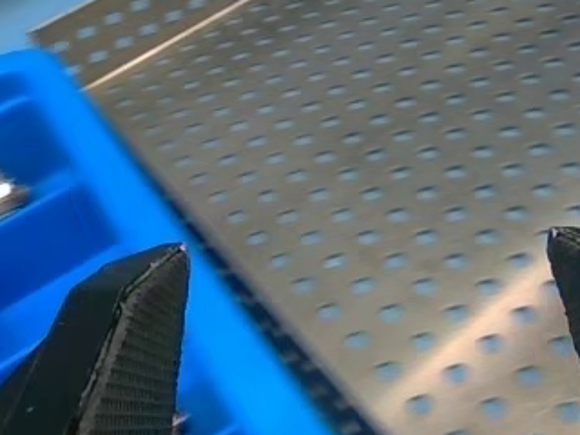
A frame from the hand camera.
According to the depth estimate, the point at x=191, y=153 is 32.2 centimetres from the camera.
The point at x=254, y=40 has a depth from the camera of 37.0 centimetres.
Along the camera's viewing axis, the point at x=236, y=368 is 17.6 centimetres out.
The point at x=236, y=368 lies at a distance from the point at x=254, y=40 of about 23.3 centimetres.
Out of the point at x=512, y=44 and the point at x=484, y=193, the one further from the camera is the point at x=512, y=44.
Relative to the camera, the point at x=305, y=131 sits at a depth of 31.9 centimetres.
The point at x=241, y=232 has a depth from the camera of 28.6 centimetres.
